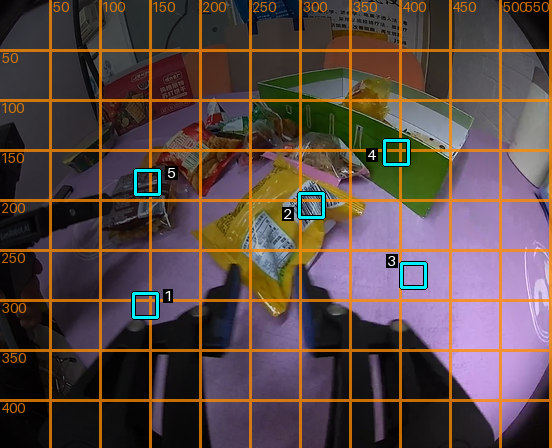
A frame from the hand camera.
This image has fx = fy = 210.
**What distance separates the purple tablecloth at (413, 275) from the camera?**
0.130m

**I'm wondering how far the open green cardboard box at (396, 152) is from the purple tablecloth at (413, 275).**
0.105m

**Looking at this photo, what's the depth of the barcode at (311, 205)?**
0.140m

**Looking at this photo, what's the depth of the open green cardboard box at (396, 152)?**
0.154m

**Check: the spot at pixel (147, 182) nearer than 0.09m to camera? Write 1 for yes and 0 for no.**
0

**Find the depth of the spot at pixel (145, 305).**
0.142m

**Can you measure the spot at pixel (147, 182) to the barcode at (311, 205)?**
0.168m

